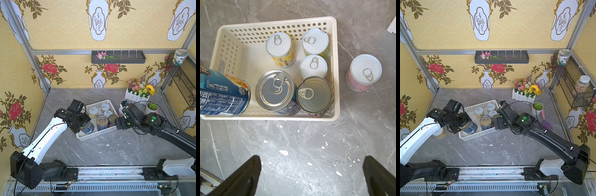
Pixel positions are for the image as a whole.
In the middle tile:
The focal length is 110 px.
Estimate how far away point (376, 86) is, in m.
0.322
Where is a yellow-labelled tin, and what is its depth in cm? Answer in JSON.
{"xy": [281, 50], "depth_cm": 31.2}
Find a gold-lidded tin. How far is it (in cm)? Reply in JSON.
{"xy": [314, 94], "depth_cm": 22.7}
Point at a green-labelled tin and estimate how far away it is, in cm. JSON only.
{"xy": [315, 42], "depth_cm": 30.6}
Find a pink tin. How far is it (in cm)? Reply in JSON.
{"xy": [363, 71], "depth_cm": 27.4}
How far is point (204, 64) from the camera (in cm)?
40.2
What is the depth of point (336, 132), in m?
0.307
